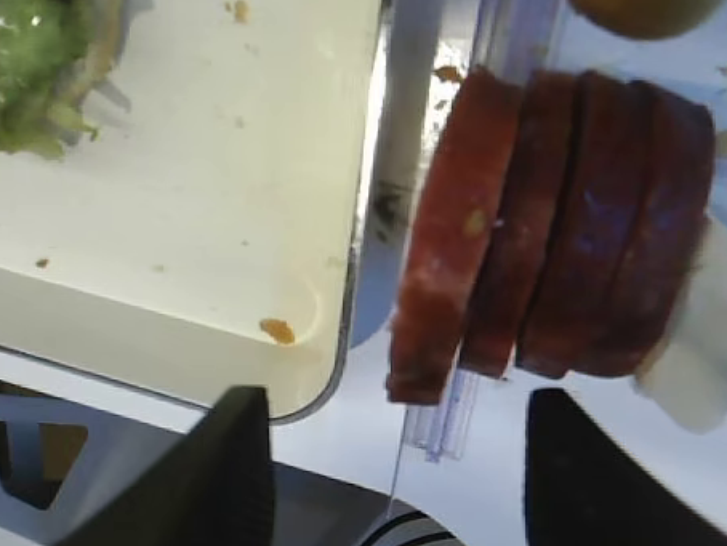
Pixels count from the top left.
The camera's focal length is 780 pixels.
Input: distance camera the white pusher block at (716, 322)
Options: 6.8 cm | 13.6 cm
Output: 13.6 cm
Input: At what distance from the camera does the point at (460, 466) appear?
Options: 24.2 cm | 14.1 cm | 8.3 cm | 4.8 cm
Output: 24.2 cm
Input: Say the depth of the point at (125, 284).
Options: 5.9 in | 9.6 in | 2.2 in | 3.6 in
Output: 9.6 in
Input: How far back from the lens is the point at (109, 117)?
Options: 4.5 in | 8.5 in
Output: 8.5 in
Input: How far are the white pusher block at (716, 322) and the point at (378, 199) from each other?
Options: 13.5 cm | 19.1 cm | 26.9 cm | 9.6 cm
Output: 9.6 cm
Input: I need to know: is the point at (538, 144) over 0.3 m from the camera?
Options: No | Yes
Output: No
